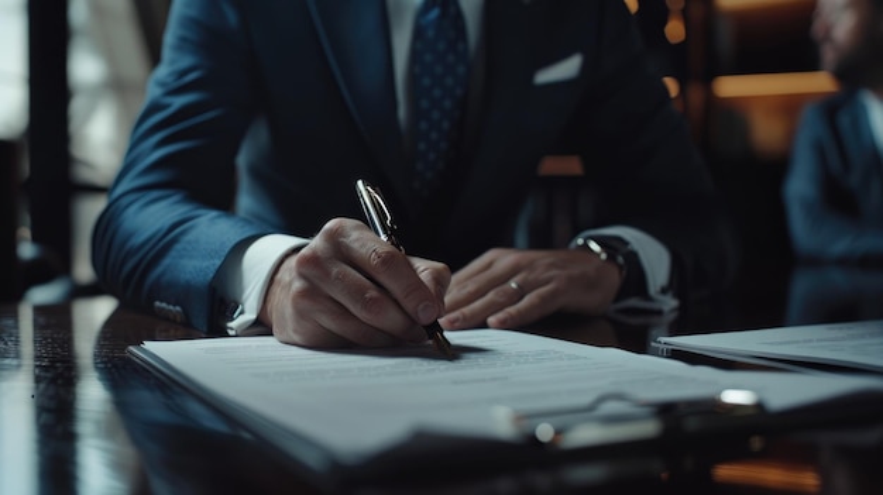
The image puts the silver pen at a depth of 34.6 inches.
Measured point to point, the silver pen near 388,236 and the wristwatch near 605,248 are 11.4 inches apart.
